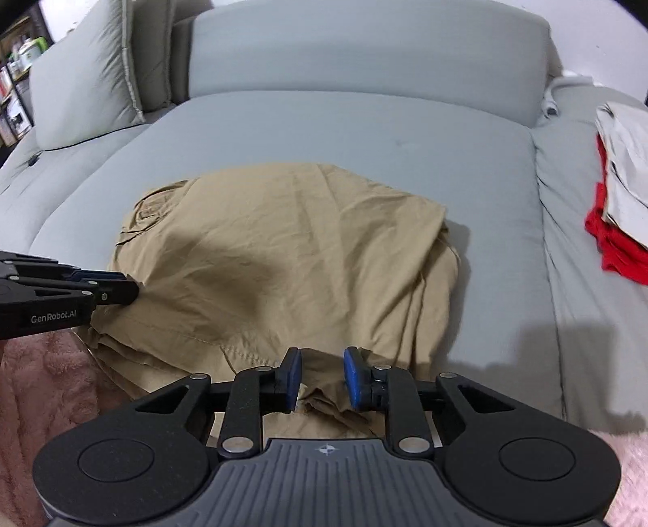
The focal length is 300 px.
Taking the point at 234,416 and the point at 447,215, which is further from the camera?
the point at 447,215

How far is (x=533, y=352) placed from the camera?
0.207 meters

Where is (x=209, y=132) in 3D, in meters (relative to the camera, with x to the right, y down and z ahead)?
(-0.225, -0.276, 0.480)

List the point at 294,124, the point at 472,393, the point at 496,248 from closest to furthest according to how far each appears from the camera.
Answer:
the point at 472,393
the point at 496,248
the point at 294,124

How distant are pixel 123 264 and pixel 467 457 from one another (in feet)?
0.910

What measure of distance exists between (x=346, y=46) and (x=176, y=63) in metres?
0.505

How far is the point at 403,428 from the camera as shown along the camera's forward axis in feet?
0.198

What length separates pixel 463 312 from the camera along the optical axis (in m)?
0.233

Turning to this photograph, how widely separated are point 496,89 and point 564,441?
2.009 ft

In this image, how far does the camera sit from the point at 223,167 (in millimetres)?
392

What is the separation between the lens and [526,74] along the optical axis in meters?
0.382

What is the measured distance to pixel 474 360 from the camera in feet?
0.684

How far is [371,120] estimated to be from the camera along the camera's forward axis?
435 mm

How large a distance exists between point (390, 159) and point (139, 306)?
0.328m

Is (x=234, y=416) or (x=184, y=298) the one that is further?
(x=184, y=298)

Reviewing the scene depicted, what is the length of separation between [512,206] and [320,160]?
0.816 ft

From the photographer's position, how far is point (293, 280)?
0.174m

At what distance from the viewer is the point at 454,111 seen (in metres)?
0.450

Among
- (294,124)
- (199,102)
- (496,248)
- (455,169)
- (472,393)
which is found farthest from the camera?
(199,102)

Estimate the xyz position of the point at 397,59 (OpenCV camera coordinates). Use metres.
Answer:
(0.129, -0.435, 0.468)

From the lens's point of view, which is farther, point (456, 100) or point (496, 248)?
point (456, 100)

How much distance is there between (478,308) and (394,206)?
0.113m

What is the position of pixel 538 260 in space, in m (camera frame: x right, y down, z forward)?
(0.216, -0.022, 0.262)
